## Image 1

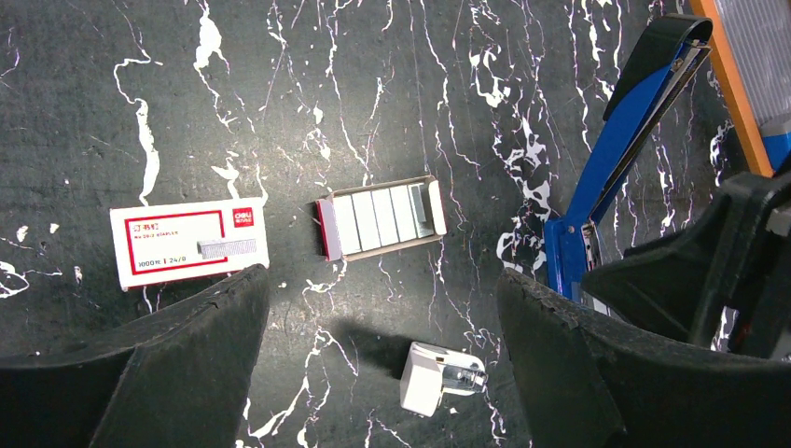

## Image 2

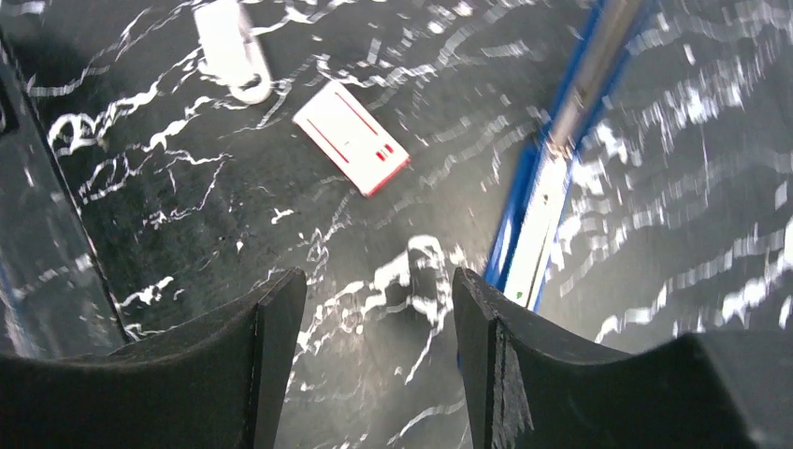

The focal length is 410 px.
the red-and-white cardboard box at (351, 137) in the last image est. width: 38 millimetres.
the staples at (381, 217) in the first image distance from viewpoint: 251 millimetres.
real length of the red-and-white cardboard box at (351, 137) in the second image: 73 millimetres.
